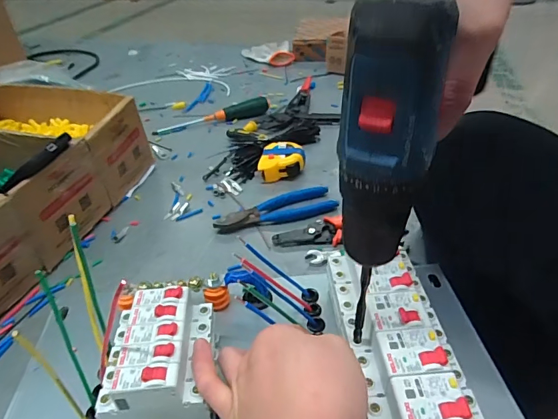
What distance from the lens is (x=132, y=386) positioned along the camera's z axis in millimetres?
281

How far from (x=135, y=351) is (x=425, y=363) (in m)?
0.203

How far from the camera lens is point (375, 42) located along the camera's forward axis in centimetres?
17.8

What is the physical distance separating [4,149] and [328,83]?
2.185 ft

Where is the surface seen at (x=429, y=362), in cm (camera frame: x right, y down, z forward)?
(10.2, 10.4, 28.4)

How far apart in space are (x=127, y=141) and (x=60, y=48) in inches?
36.79

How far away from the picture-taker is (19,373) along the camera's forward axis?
0.388 meters

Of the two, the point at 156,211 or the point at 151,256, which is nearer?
the point at 151,256

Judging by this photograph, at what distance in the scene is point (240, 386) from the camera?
0.285 metres

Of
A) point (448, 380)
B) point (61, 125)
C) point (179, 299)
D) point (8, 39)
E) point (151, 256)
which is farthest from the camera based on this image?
point (8, 39)

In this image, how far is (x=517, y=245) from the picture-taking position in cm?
42.8

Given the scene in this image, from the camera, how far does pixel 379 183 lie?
21.7 cm

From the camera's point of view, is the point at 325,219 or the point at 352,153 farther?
the point at 325,219

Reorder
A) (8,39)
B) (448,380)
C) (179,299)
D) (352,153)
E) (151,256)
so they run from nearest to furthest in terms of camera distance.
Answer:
(352,153) < (448,380) < (179,299) < (151,256) < (8,39)

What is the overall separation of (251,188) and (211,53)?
0.827 m

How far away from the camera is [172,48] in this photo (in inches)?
51.24

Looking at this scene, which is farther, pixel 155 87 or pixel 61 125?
pixel 155 87

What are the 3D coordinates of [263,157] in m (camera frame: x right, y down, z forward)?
(-0.023, -0.078, 0.636)

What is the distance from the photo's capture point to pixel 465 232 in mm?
443

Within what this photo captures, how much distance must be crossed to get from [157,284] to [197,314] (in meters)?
0.073

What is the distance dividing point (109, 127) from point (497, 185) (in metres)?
0.492

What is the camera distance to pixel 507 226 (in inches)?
16.99

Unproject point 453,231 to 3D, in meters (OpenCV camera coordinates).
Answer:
(0.186, 0.024, 0.445)
